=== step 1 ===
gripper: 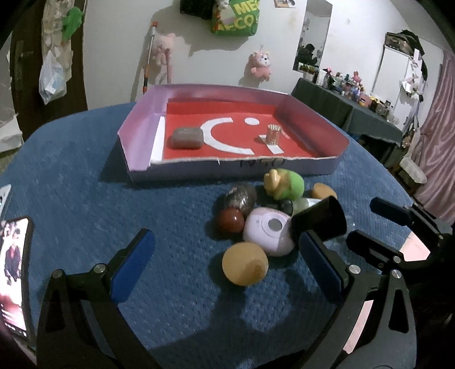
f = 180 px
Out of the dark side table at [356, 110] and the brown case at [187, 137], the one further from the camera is the dark side table.
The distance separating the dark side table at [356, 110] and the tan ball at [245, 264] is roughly 1239 millimeters.
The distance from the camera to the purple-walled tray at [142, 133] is 257 millimeters.
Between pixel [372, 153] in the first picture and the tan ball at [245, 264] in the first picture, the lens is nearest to the tan ball at [245, 264] in the first picture.
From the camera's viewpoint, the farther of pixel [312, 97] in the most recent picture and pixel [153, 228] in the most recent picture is pixel [312, 97] in the most recent picture.
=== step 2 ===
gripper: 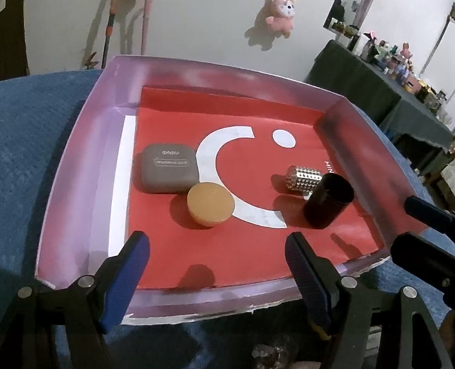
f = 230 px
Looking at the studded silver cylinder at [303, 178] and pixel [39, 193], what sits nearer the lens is pixel [39, 193].
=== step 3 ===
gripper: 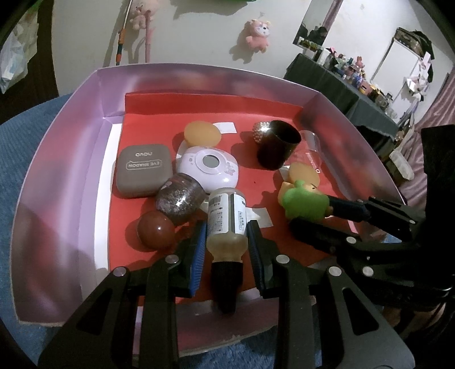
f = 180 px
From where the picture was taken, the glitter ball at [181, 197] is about 114 millimeters away.
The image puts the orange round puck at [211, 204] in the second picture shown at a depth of 179 millimeters.
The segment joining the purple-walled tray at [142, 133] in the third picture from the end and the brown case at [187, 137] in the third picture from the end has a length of 79 millimeters.
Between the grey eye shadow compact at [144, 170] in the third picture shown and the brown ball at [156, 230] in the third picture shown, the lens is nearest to the brown ball.
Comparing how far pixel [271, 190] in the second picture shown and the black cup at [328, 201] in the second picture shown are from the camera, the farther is pixel [271, 190] in the second picture shown.
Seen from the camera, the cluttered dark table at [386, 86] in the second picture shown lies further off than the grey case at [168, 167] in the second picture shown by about 674 millimeters.
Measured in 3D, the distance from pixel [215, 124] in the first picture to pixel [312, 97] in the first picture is 1273 millimeters.
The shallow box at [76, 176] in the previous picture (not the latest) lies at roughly 129 millimeters from the camera.
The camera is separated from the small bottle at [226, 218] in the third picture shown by 111 millimeters.
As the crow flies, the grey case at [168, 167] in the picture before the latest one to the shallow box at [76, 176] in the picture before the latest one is 79 millimeters.
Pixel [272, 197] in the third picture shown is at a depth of 168 millimeters.
